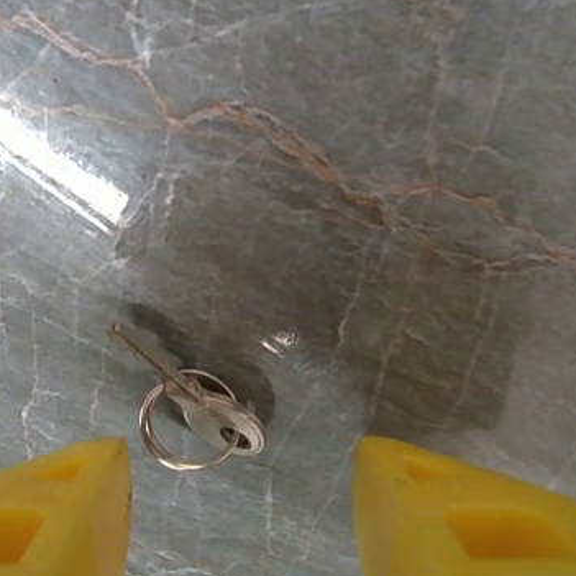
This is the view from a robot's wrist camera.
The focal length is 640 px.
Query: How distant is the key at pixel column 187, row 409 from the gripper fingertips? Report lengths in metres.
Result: 0.014 metres.
